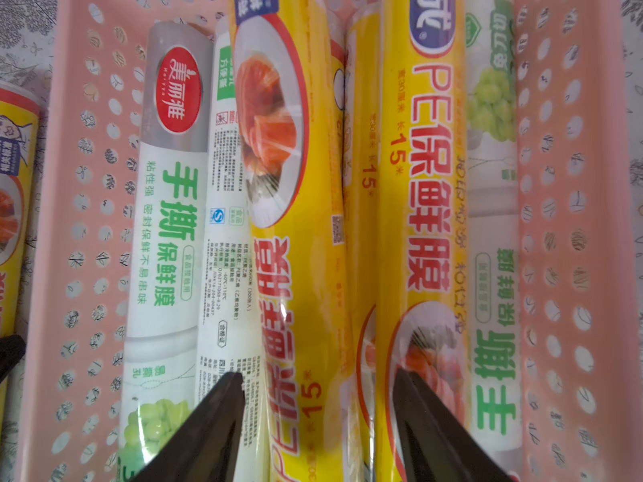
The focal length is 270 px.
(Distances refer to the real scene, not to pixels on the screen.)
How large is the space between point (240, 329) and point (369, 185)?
0.10 metres

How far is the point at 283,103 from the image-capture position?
0.320 feet

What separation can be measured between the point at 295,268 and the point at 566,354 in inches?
4.52

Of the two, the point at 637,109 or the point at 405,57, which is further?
the point at 637,109

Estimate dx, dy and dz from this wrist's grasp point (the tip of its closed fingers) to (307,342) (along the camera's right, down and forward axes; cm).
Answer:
(-0.4, -1.3, 0.9)

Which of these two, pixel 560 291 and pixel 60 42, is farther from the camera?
pixel 60 42

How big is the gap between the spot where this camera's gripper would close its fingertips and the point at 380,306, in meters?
0.05

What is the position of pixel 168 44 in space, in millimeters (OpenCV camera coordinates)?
(-96, -115, 167)

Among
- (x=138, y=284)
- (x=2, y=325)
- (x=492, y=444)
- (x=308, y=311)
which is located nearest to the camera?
(x=308, y=311)

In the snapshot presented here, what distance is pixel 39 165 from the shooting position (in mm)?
229

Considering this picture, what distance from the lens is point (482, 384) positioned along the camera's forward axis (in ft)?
0.43

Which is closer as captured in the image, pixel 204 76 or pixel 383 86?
pixel 383 86

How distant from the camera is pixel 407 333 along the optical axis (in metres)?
0.11

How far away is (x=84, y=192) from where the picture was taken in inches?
5.80

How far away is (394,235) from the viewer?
0.393ft

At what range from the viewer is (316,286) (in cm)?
10.5

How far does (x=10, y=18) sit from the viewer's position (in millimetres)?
247

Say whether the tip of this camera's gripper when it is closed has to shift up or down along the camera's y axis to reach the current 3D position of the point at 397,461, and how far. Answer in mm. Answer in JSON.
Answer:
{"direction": "down", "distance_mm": 36}

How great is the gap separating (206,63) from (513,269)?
0.21 metres

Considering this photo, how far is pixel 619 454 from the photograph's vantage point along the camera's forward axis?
9.8cm

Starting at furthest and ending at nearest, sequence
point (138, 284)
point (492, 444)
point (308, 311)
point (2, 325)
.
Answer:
1. point (2, 325)
2. point (138, 284)
3. point (492, 444)
4. point (308, 311)

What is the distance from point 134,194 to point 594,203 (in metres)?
0.24

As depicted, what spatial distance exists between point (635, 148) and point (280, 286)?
0.773 feet

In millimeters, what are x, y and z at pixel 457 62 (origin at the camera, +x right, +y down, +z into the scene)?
(60, -73, 119)

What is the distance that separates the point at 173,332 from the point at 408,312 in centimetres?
13.6

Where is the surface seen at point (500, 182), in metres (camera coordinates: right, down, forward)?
(0.089, -0.027, 0.137)

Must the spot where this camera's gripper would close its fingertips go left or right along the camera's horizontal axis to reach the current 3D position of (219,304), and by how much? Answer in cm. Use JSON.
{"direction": "left", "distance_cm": 5.6}
